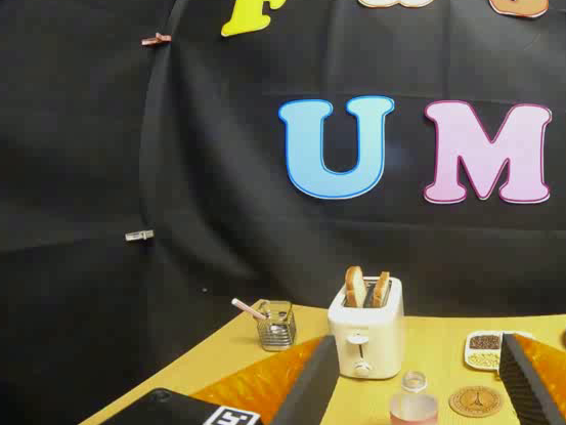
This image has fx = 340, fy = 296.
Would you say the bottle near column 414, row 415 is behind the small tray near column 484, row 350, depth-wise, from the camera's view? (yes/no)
no

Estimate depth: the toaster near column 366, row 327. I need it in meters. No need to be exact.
0.50 meters

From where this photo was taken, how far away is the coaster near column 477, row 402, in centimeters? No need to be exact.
39 centimeters

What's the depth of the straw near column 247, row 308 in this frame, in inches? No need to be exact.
27 inches

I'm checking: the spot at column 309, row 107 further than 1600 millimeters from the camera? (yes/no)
no

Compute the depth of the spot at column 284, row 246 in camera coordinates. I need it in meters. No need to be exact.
0.95 meters

